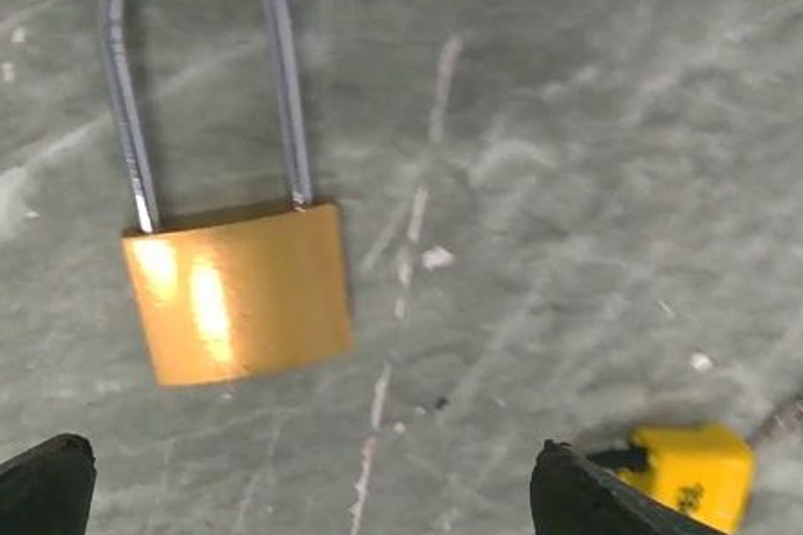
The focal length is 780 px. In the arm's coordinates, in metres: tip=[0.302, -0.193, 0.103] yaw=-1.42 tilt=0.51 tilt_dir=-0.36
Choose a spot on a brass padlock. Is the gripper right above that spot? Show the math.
Brass padlock: at (239, 279)
Going straight down, the gripper lands at: (251, 313)
Error right in the image ~ -0.002 m
Error up in the image ~ 0.010 m
Image right, in the arm's axes = (cos(yaw), sin(yaw)) = (cos(-1.42), sin(-1.42)) = (0.150, -0.989)
Image up, in the arm's axes = (-sin(yaw), cos(yaw)) = (0.989, 0.150)
Move = error right * image right + error up * image up = -0.002 * (0.150, -0.989) + 0.010 * (0.989, 0.150) = (0.010, 0.003) m
Goal = tip + move = (0.302, -0.193) + (0.010, 0.003) = (0.312, -0.190) m
Distance to move = sqrt(0.010**2 + 0.003**2) = 0.010 m
Lined up (within 0.02 m)? 0.010 < 0.02, so yes
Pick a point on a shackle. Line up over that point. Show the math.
Shackle: at (283, 56)
Going straight down, the gripper lands at: (251, 313)
Error right in the image ~ 0.013 m
Error up in the image ~ 0.065 m
Image right, in the arm's axes = (cos(yaw), sin(yaw)) = (cos(-1.42), sin(-1.42)) = (0.150, -0.989)
Image up, in the arm's axes = (-sin(yaw), cos(yaw)) = (0.989, 0.150)
Move = error right * image right + error up * image up = 0.013 * (0.150, -0.989) + 0.065 * (0.989, 0.150) = (0.066, -0.003) m
Goal = tip + move = (0.302, -0.193) + (0.066, -0.003) = (0.368, -0.196) m
Distance to move = sqrt(0.066**2 + (-0.003)**2) = 0.066 m
Lined up before the move (within 0.02 m)? 0.066 >= 0.02, so no
